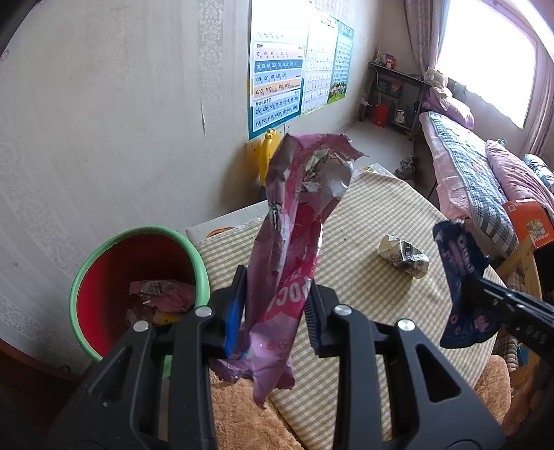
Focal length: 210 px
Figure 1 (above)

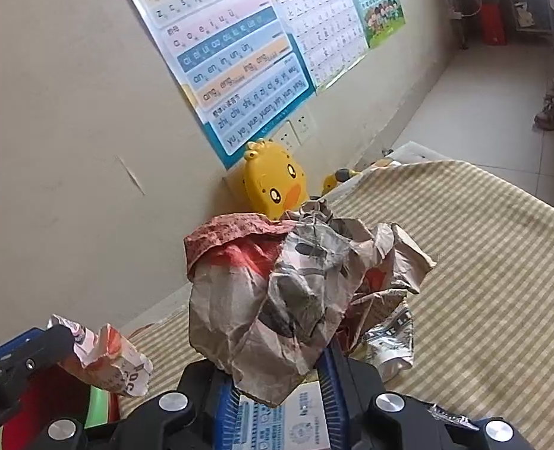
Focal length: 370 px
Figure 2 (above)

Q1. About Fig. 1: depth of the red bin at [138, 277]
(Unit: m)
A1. 0.352 m

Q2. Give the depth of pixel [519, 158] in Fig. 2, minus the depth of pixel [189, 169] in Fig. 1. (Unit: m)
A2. 0.493 m

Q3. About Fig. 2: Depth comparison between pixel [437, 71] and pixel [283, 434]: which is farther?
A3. pixel [437, 71]

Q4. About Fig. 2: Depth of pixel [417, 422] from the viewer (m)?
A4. 0.064 m

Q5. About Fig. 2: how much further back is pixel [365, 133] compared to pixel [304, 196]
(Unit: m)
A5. 0.307 m

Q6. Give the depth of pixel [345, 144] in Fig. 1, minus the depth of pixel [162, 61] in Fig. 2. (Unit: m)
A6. -0.562 m

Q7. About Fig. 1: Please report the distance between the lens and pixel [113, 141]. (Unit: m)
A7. 0.316 m

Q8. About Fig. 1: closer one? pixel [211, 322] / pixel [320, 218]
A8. pixel [211, 322]

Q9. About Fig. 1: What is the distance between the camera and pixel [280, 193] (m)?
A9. 0.085 m

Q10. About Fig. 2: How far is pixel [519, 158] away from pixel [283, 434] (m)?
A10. 1.242 m

